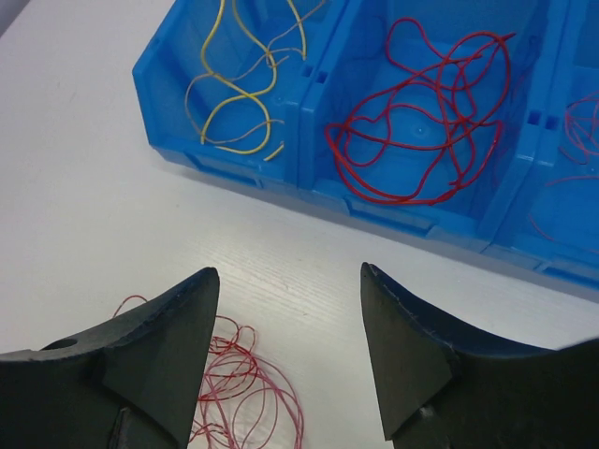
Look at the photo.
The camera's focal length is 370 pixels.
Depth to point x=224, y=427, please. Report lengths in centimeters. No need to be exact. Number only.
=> 30
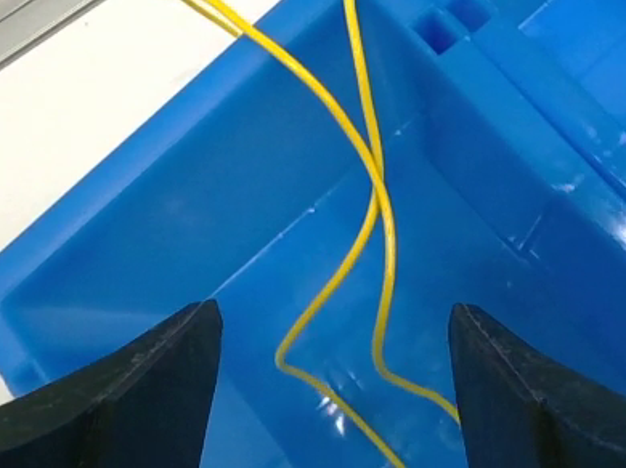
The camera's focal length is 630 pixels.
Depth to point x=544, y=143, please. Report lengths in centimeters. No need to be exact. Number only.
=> 15
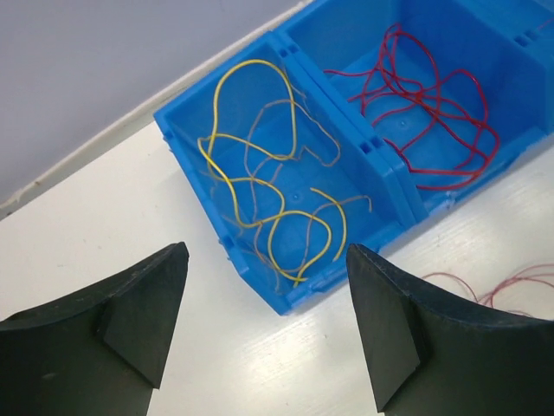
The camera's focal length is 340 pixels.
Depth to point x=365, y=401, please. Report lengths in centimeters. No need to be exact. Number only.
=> 32
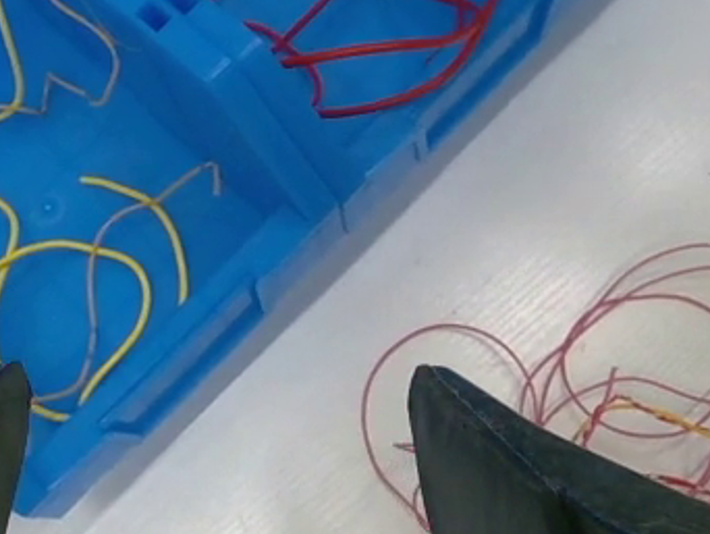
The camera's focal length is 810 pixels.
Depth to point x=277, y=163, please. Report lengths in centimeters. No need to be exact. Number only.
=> 26
